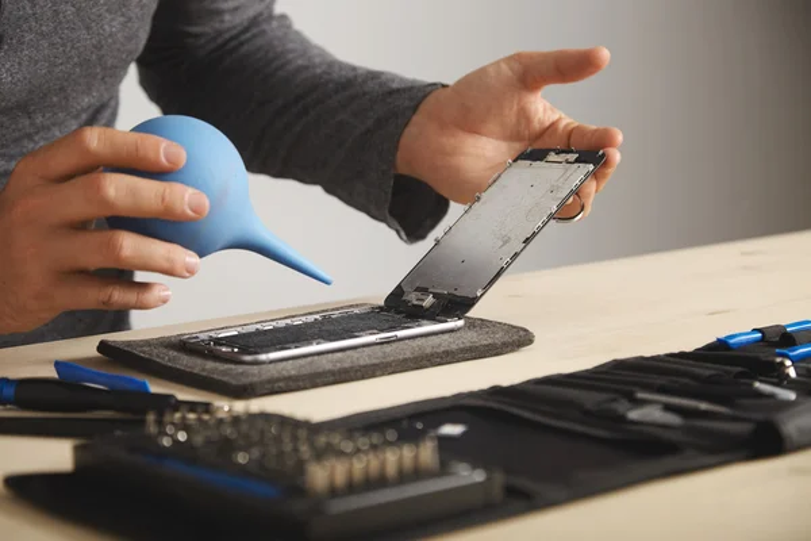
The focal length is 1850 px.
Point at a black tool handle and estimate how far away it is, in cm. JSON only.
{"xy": [84, 398], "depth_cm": 89.2}
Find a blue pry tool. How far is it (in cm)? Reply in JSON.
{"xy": [99, 378], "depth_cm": 93.7}
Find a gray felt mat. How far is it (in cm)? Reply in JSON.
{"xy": [316, 367], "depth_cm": 96.1}
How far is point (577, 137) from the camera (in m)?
1.202
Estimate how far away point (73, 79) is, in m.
1.366
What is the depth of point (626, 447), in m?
0.819
